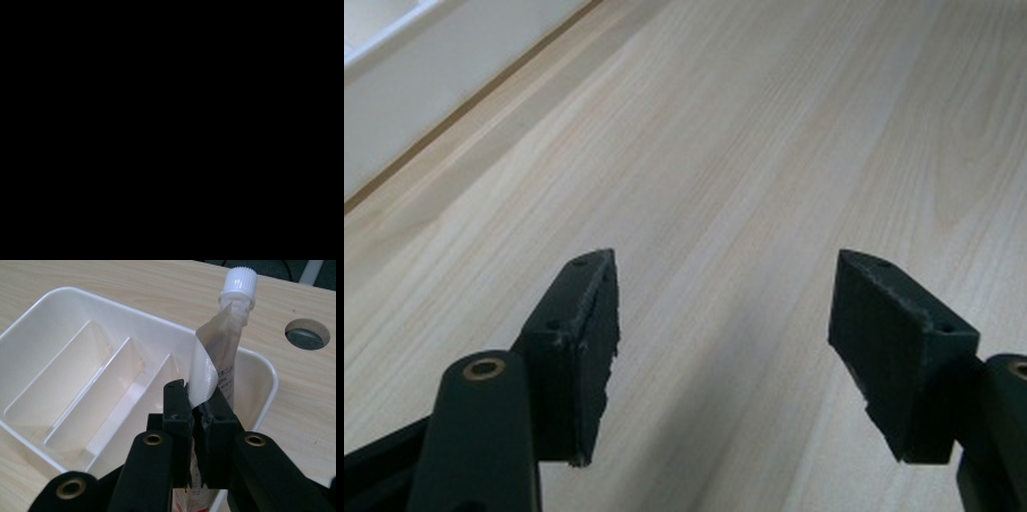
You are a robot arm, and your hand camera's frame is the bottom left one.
The estimated depth of pixel (74, 294) from the camera is 25cm.
The range from the camera to pixel (285, 354) is 28cm.
From pixel (228, 321) to pixel (285, 354) it is 22cm.
